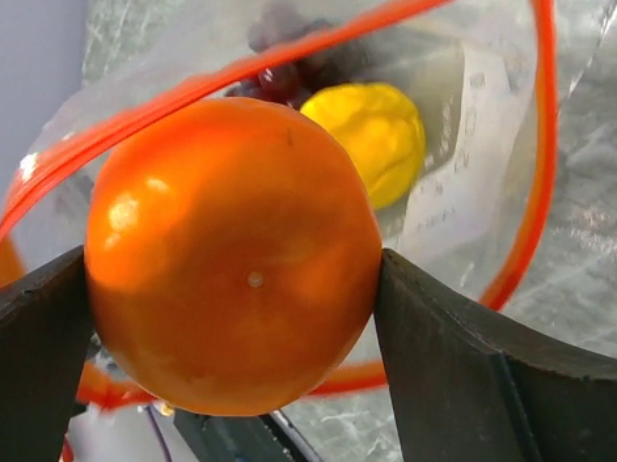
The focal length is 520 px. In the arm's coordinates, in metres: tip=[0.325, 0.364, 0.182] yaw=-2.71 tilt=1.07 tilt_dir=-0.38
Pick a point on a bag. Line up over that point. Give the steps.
Bag: at (447, 22)
Going straight down, the gripper lands at: (505, 193)
Offset right in the picture ≈ -0.037 m
Offset up in the picture ≈ 0.083 m
Picture right, in the arm's axes = (cos(yaw), sin(yaw)) = (cos(-2.71), sin(-2.71)) = (-0.908, -0.418)
Picture up, in the arm's axes = (-sin(yaw), cos(yaw)) = (0.418, -0.908)
Move = offset right × picture right + offset up × picture up = -0.037 × (-0.908, -0.418) + 0.083 × (0.418, -0.908) = (0.068, -0.060) m
New position = tip + move = (0.325, 0.364) + (0.068, -0.060) = (0.393, 0.304) m
Distance to move = √(0.068² + (-0.060)²) = 0.091 m
Lined up before the move (within 0.02 m)? 0.091 ≥ 0.02, so no
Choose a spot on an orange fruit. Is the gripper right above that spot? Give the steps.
Orange fruit: at (235, 242)
Going straight down, the gripper lands at: (505, 193)
Offset right in the picture ≈ 0.028 m, after correcting for the viewing angle (in raw pixels, the point is left of the landing spot)
Offset up in the picture ≈ 0.015 m, after correcting for the viewing angle (in raw pixels, the point is below the landing spot)
Picture right, in the arm's axes = (cos(yaw), sin(yaw)) = (cos(-2.71), sin(-2.71)) = (-0.908, -0.418)
Picture up, in the arm's axes = (-sin(yaw), cos(yaw)) = (0.418, -0.908)
Move = offset right × picture right + offset up × picture up = 0.028 × (-0.908, -0.418) + 0.015 × (0.418, -0.908) = (-0.019, -0.025) m
New position = tip + move = (0.325, 0.364) + (-0.019, -0.025) = (0.306, 0.339) m
Distance to move = √((-0.019)² + (-0.025)²) = 0.031 m
Lined up (within 0.02 m)? 0.031 ≥ 0.02, so no
